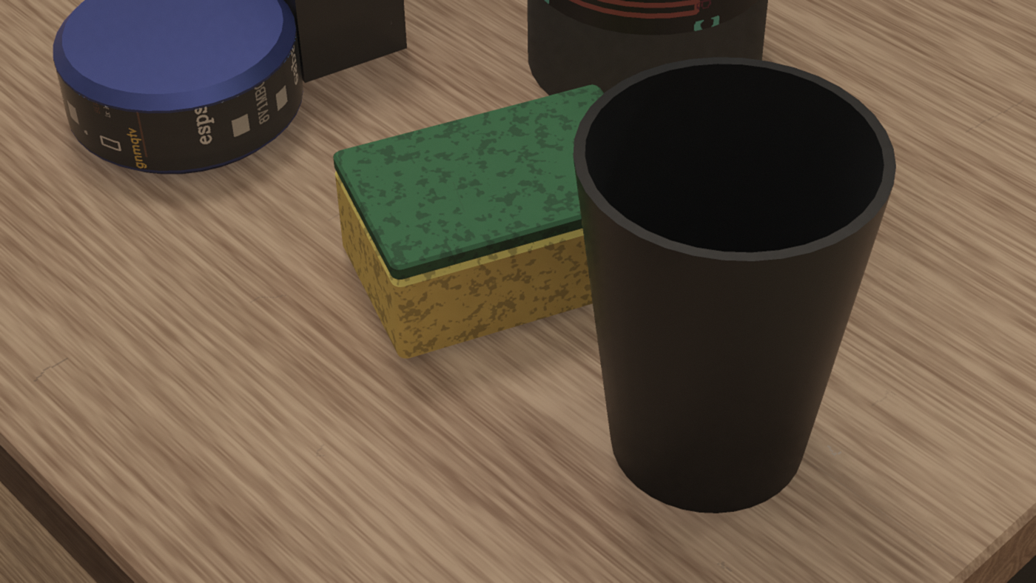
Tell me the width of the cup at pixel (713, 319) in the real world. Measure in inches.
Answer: roughly 2.9 inches
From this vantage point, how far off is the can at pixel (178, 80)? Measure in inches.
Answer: roughly 23.4 inches
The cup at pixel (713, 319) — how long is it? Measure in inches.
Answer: roughly 4.9 inches
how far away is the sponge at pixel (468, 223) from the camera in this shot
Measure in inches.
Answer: roughly 20.9 inches
